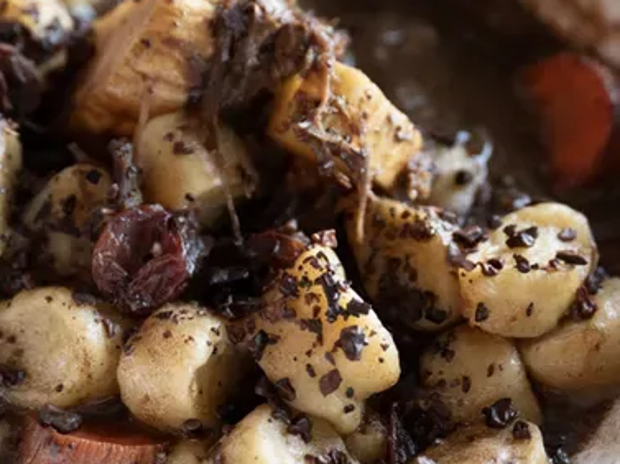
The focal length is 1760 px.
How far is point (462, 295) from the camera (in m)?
0.256
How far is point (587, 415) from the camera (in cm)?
26.0
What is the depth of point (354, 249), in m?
0.269
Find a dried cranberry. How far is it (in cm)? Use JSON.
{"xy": [145, 259], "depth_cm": 25.4}
